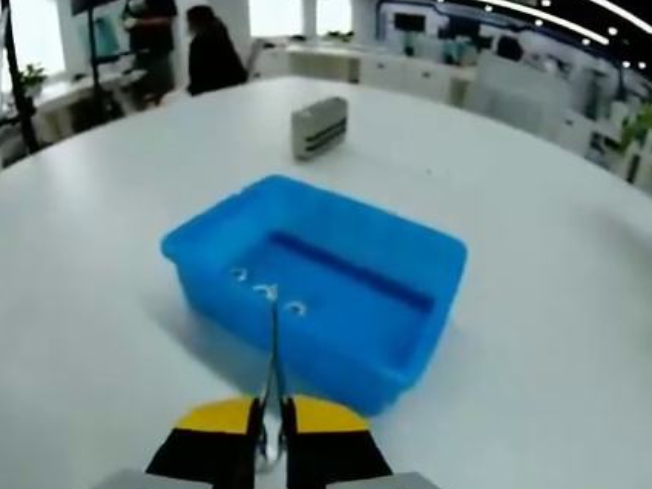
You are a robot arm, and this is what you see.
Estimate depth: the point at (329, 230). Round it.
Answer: 26 cm
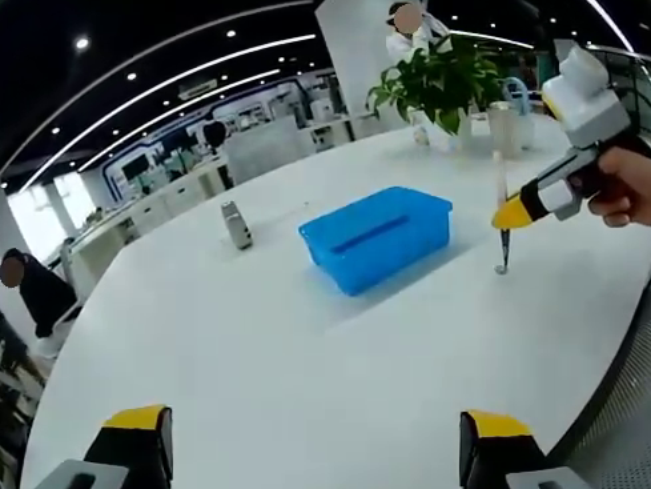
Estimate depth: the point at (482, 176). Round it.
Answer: 51 cm
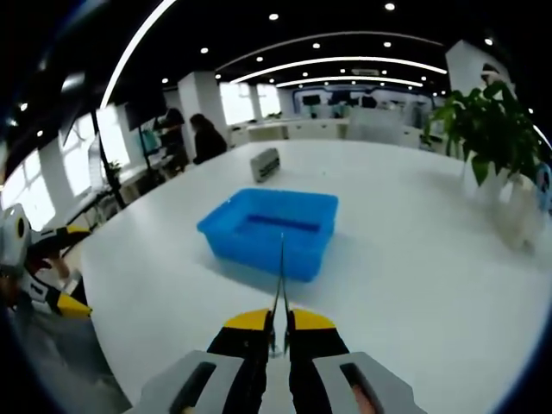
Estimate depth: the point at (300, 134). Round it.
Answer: 245 cm
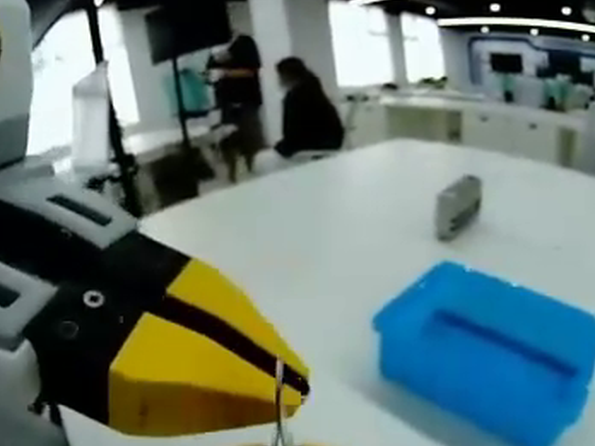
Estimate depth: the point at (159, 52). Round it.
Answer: 162 cm
